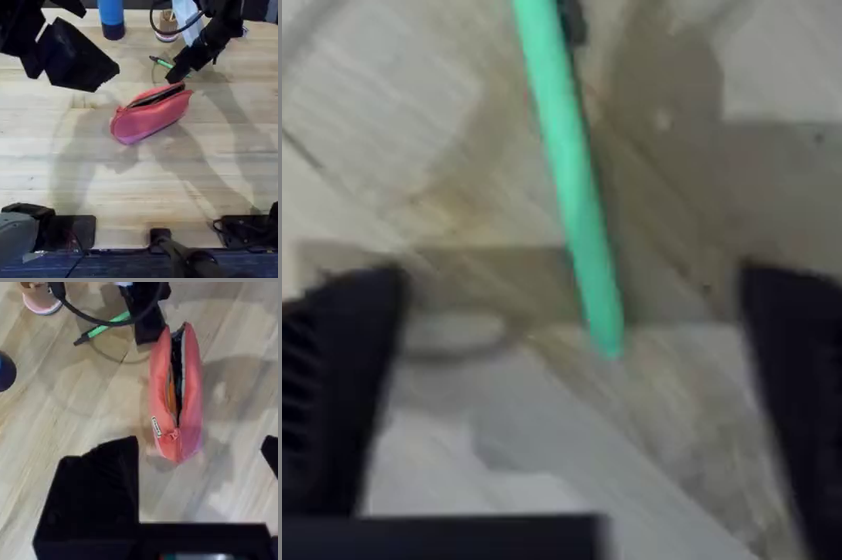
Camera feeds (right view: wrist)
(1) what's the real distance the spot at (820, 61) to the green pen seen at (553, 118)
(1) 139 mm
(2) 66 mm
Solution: (2)
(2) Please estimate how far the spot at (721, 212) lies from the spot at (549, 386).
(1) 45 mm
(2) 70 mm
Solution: (2)
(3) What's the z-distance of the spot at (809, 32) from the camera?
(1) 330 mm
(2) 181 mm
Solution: (2)
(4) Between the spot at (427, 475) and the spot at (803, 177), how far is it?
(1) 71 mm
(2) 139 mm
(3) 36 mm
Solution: (2)
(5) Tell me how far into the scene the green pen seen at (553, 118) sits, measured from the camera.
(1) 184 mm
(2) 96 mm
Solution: (1)
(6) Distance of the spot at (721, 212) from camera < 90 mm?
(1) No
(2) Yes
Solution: (1)
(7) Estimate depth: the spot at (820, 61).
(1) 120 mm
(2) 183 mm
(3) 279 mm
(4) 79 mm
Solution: (2)
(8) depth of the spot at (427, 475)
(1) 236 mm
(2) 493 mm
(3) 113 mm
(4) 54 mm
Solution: (1)
